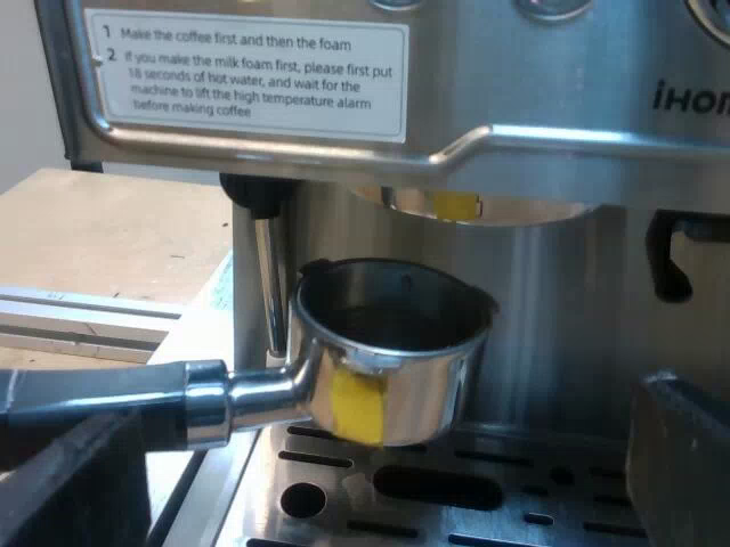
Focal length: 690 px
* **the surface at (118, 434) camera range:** 91 mm
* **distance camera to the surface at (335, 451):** 320 mm
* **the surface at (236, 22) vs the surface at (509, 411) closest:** the surface at (236, 22)
